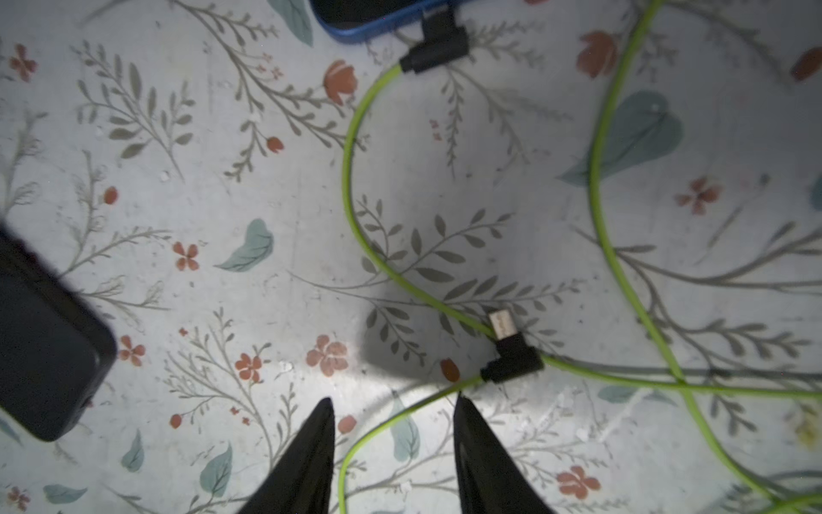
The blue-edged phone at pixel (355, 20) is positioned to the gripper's left.
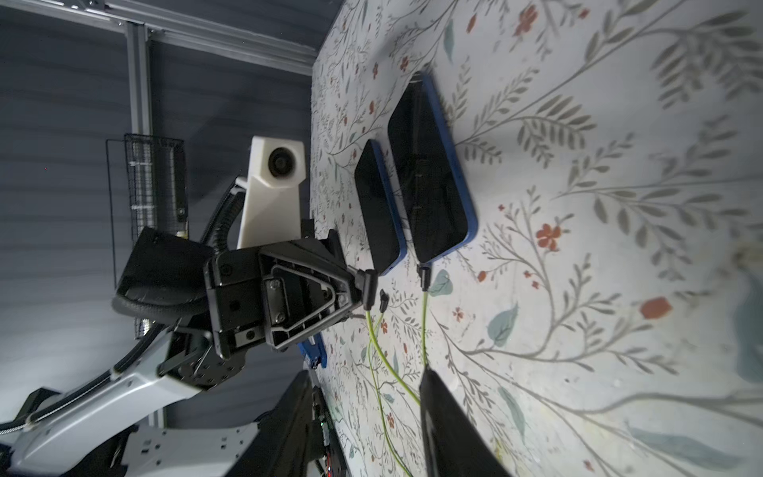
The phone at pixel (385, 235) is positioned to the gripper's right.
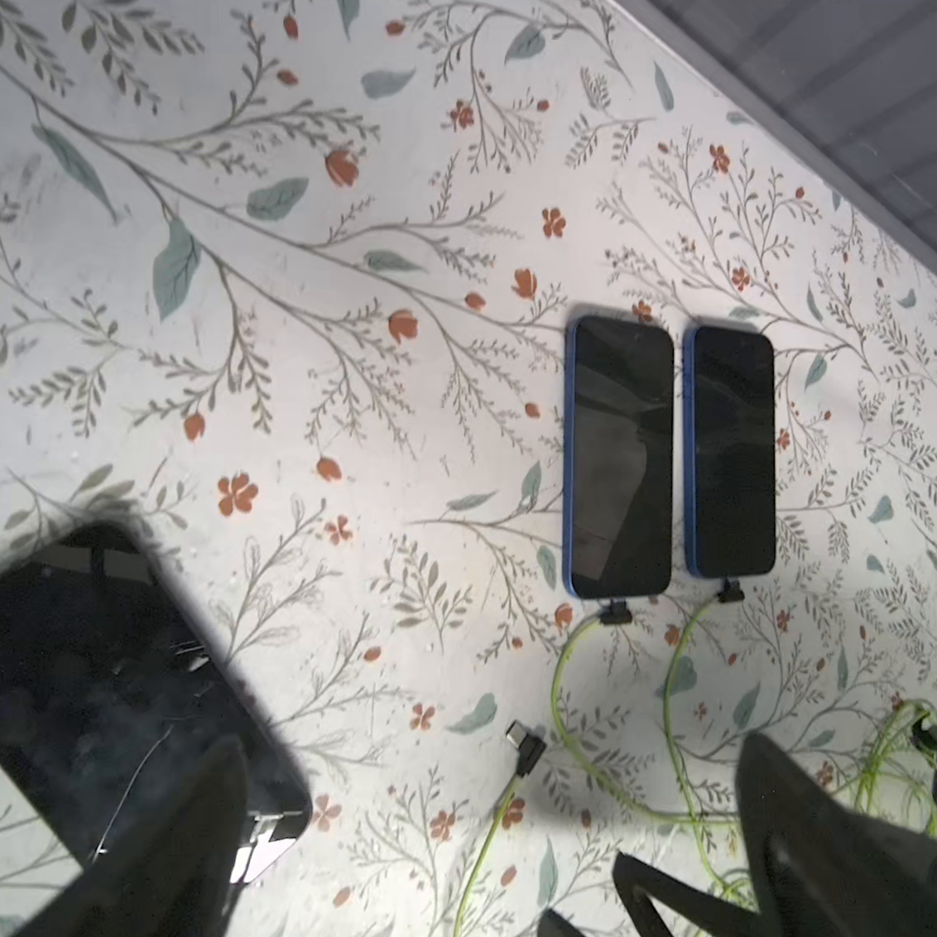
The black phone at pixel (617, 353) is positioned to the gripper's right.
